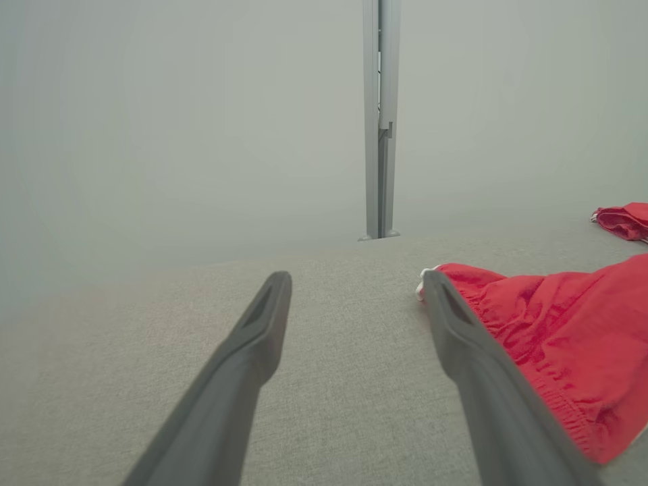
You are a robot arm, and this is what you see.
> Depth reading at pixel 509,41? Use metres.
0.667
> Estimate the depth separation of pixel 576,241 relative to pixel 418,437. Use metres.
0.220
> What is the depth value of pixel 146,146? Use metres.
0.666
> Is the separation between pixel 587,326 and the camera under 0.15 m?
No.
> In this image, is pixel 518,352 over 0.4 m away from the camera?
No.
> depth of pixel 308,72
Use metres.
0.651
